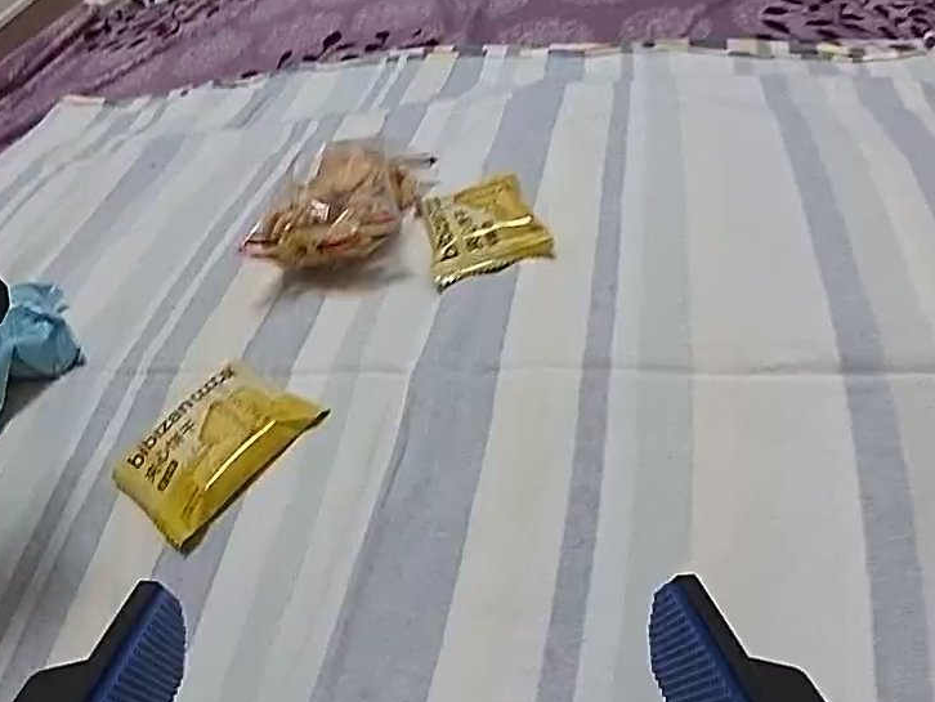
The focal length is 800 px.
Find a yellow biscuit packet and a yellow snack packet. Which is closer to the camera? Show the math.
Yellow biscuit packet: pixel (237, 424), depth ≈ 30.2 cm
Yellow snack packet: pixel (481, 227), depth ≈ 34.9 cm
Depths: 30.2 < 34.9
Closer to the camera: yellow biscuit packet
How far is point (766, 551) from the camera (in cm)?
22.1
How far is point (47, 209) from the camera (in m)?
0.541
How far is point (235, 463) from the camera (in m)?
0.291
